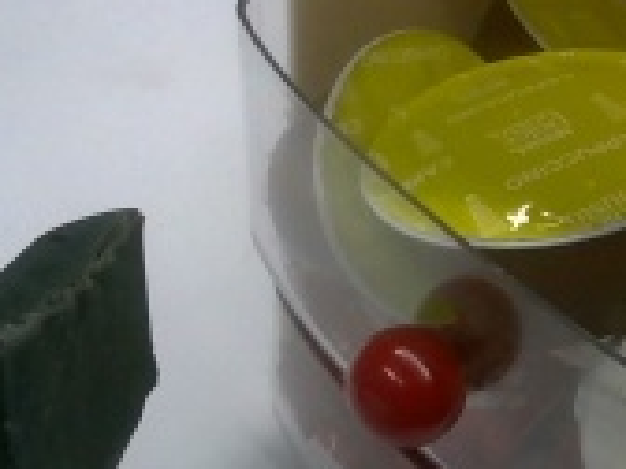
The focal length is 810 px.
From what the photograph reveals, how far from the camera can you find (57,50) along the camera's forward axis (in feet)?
1.248

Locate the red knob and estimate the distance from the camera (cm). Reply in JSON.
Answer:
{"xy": [408, 385], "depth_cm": 10.8}

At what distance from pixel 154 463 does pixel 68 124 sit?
0.526 feet

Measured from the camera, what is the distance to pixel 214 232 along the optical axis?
0.313 meters

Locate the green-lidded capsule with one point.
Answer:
(545, 147)

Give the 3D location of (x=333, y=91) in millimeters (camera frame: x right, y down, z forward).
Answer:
(4, -27, 153)

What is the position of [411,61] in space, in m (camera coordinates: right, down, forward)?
(0.020, -0.035, 0.159)

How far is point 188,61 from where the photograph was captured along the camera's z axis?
381 mm

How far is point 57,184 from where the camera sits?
0.324m

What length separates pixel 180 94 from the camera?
36.5 centimetres

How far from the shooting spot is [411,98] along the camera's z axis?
152 mm

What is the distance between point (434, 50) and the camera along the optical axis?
0.163 meters

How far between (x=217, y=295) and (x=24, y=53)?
0.544ft

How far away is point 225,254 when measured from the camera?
1.003 feet
